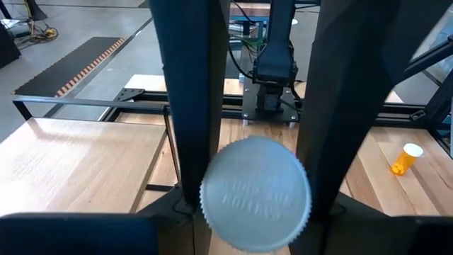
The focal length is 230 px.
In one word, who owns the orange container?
Unknown
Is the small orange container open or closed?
It is closed with a white cap.
Say how far the tool tip is from the orange bottle located at (405,159). [cm]
About 42.3 cm straight-line.
distance camera the cap located at (255,195)
[cm]
The camera is 5.8 cm from the cap located at (255,195).
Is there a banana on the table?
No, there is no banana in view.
